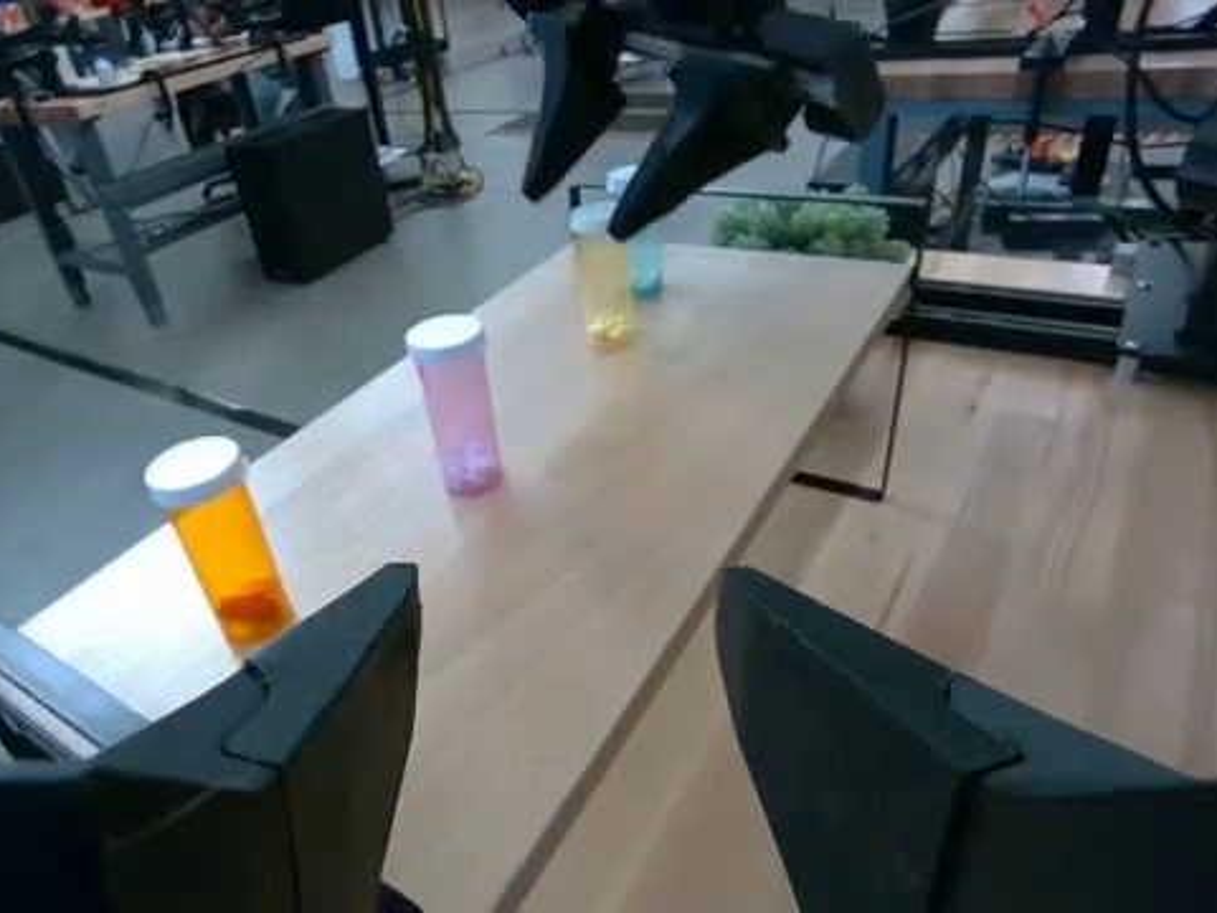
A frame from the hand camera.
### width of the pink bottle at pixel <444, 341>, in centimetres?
Around 2.3 centimetres.

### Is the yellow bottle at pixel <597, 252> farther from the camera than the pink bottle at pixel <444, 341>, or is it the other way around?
The yellow bottle.

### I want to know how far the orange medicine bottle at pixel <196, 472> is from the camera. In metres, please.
Around 0.221 metres.

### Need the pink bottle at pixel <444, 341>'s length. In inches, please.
Around 2.6 inches.

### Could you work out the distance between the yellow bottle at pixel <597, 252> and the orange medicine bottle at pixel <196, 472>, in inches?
Around 7.8 inches.

